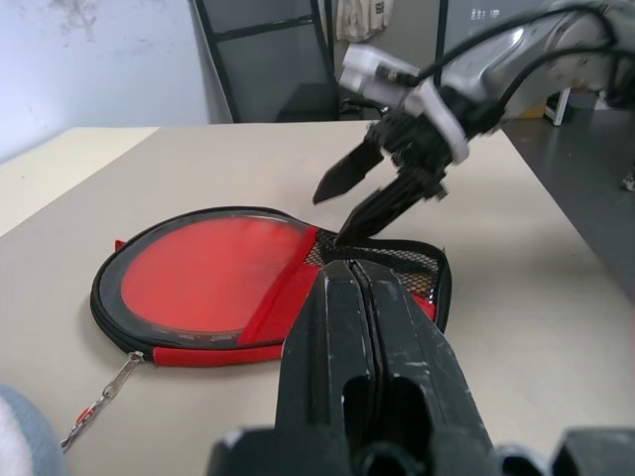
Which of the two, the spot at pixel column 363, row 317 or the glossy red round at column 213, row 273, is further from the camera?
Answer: glossy red round at column 213, row 273
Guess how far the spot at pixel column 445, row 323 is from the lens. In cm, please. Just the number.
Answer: 26.6
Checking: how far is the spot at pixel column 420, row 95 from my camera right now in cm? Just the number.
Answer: 25.2
